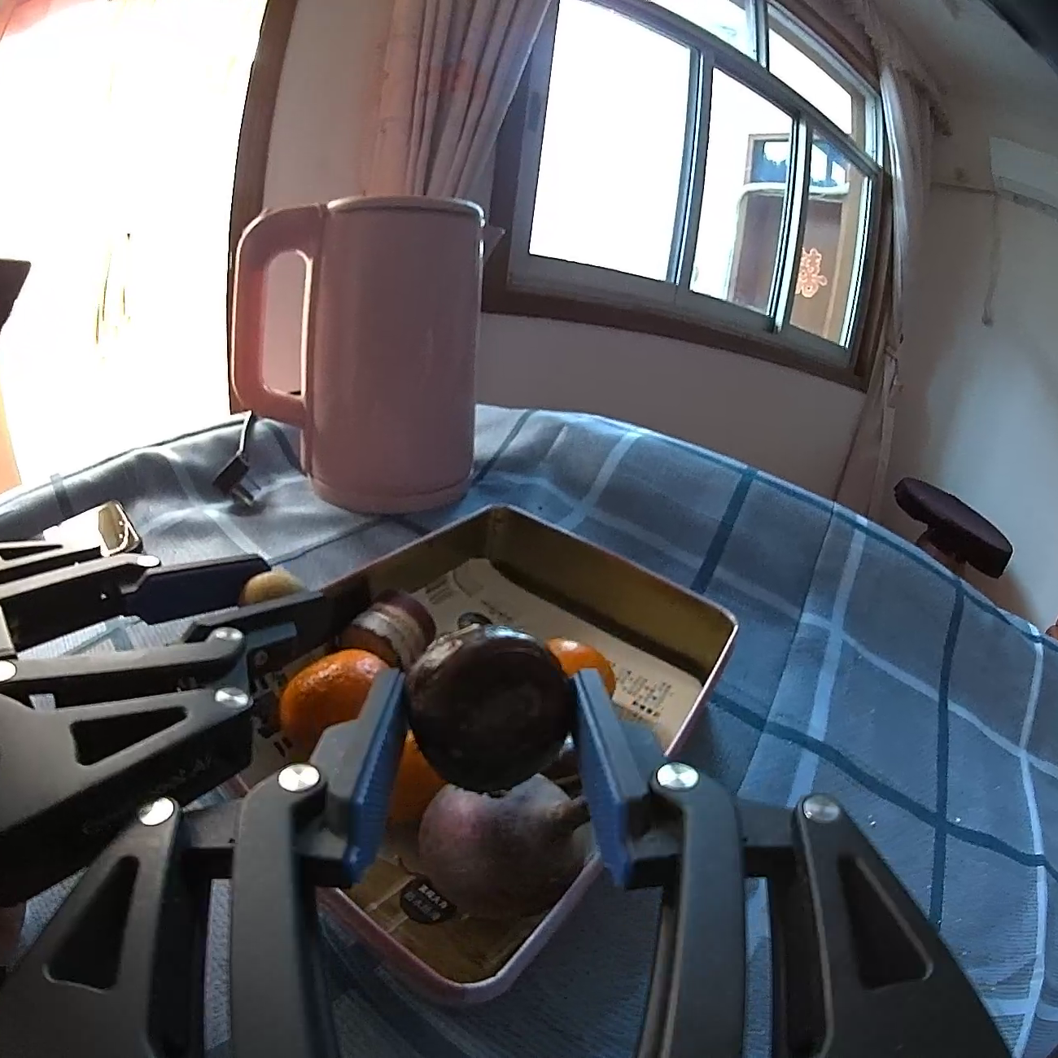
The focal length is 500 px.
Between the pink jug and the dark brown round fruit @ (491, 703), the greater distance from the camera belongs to the pink jug.
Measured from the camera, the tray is 0.298 meters away.
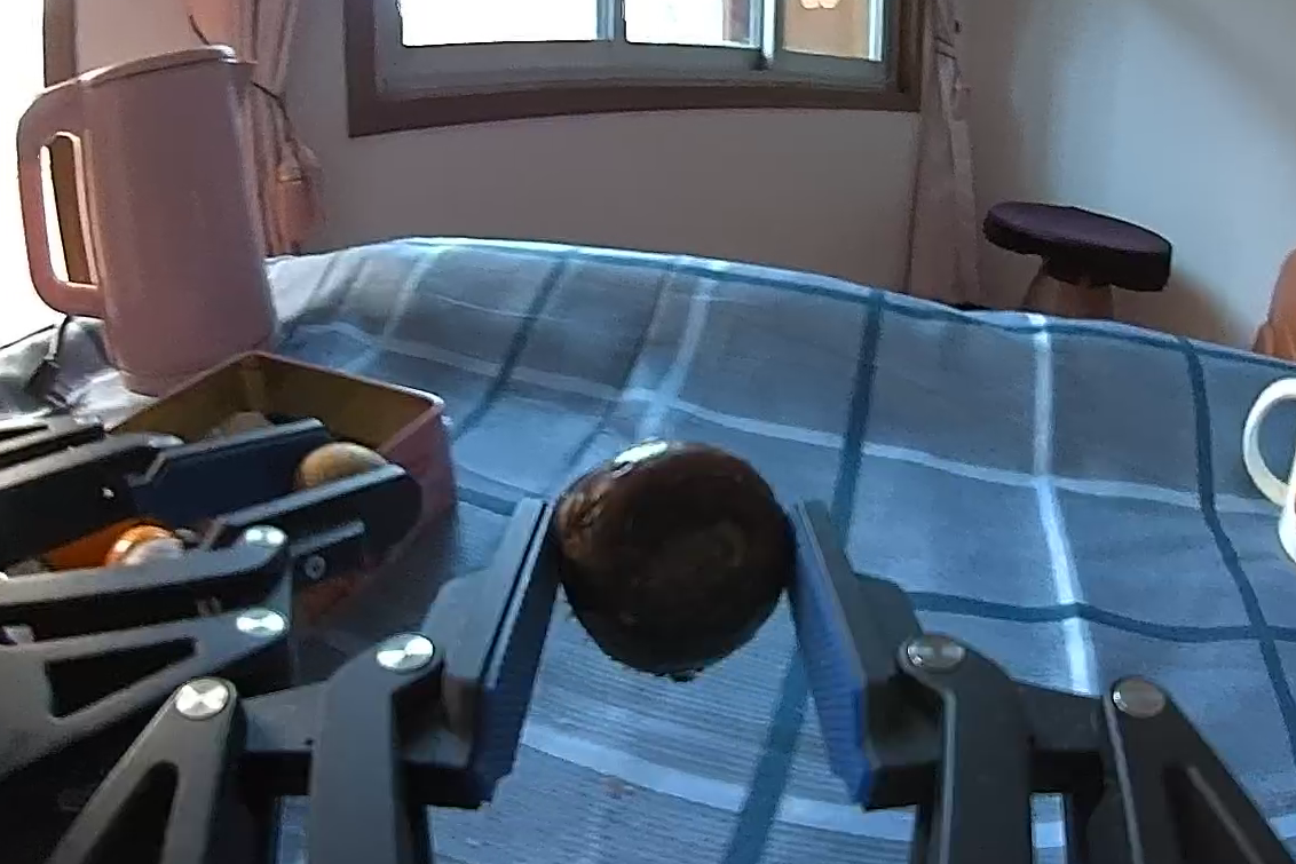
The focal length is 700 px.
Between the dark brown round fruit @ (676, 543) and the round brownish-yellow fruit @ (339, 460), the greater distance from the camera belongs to the round brownish-yellow fruit.
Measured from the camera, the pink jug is 0.392 meters away.
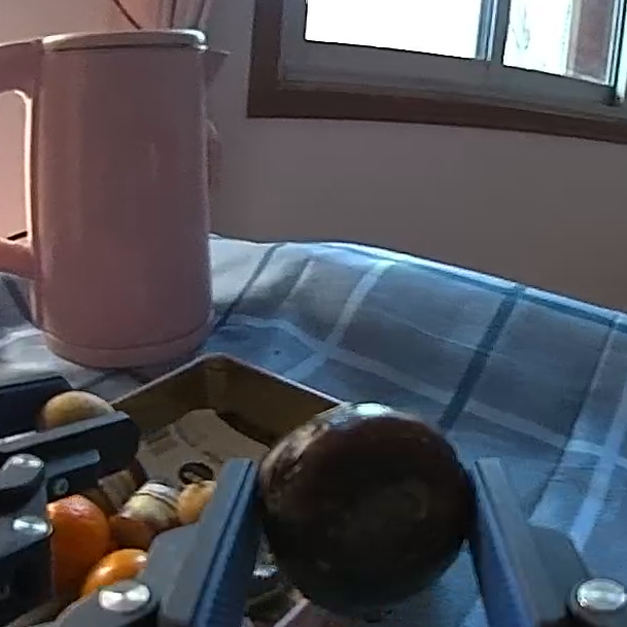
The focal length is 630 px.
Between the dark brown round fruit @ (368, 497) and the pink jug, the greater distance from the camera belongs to the pink jug.
